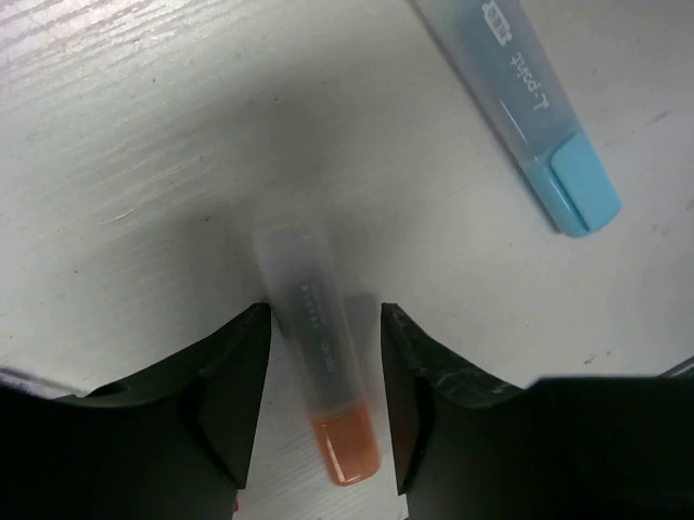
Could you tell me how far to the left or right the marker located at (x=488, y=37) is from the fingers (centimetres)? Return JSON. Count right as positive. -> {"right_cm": 4.8}
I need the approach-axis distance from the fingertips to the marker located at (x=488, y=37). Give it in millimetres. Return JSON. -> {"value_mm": 46}
